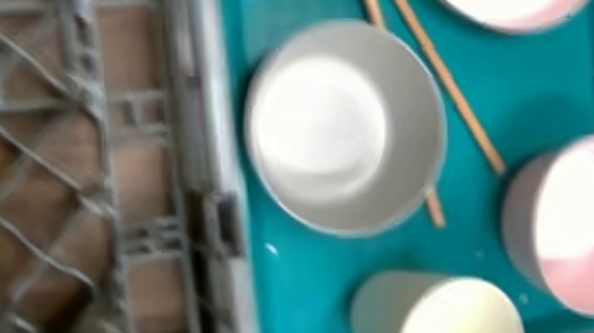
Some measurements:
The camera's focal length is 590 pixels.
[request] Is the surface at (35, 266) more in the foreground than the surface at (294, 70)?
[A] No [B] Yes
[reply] [B]
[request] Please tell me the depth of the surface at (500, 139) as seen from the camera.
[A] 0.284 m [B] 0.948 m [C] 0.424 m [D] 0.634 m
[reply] [C]
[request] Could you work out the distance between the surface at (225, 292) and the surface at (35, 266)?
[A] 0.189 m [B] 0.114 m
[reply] [B]
